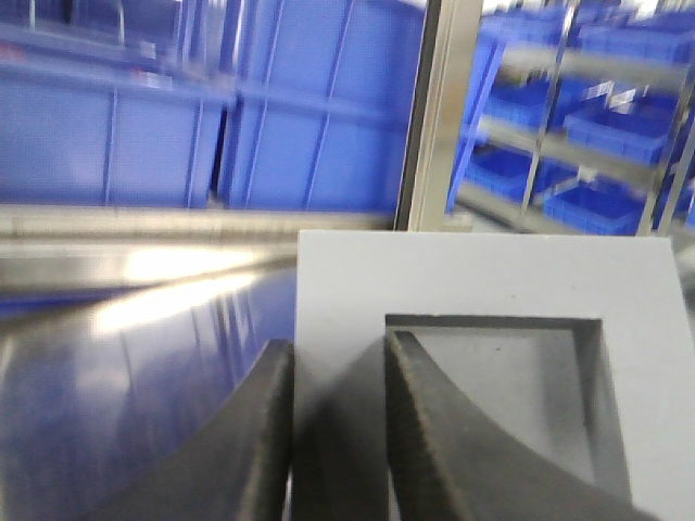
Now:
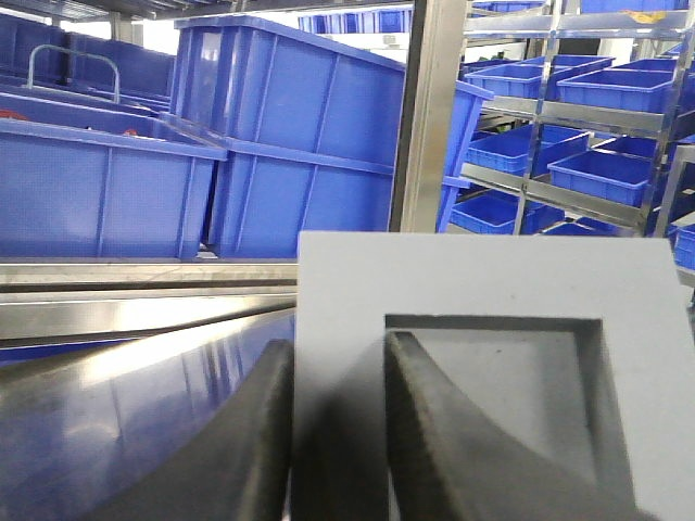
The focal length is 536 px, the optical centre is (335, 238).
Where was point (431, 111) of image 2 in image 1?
[452, 56]
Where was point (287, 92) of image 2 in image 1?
[299, 34]
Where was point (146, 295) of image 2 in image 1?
[154, 246]
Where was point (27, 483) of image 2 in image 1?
[38, 433]
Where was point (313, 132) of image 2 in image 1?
[326, 76]
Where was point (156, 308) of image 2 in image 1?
[166, 259]
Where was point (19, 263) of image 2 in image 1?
[24, 210]
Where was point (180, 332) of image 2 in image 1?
[190, 285]
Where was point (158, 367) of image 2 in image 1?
[168, 318]
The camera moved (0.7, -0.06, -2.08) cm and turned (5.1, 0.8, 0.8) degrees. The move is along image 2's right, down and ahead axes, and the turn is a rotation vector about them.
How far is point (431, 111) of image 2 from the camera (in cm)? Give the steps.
In image 1: (452, 56)
Lens distortion: small
Corrected for the turn = (452, 56) rotated by (-5.1, -0.8, -0.8) degrees = (439, 107)
Parallax in x = 439 - 431 = 8 px, too small to triangulate
Estimated depth ≈ 76.2 cm
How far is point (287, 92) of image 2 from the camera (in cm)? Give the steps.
In image 1: (299, 34)
Lens distortion: small
Corrected for the turn = (299, 34) rotated by (-5.1, -0.8, -0.8) degrees = (290, 87)
Parallax in y = 87 - 92 = -5 px, too small to triangulate
Estimated depth ≈ 74.0 cm
